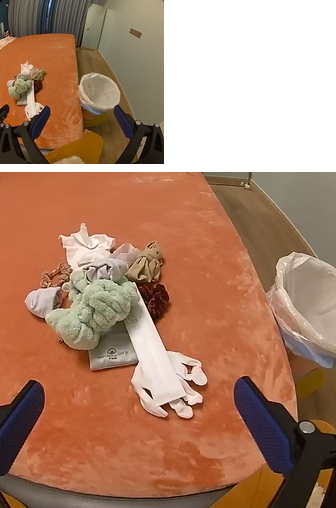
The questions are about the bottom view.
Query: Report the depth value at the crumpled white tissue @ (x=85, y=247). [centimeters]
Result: 54.9 centimeters.
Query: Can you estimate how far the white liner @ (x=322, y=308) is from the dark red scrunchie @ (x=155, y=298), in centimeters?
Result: 46.4 centimeters.
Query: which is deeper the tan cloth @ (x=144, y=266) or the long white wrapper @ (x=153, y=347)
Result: The tan cloth.
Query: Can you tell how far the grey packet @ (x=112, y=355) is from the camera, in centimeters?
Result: 36.3 centimeters.
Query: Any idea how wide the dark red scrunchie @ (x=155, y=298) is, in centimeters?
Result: 4.4 centimeters.
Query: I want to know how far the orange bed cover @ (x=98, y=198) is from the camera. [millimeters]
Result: 720 millimeters.
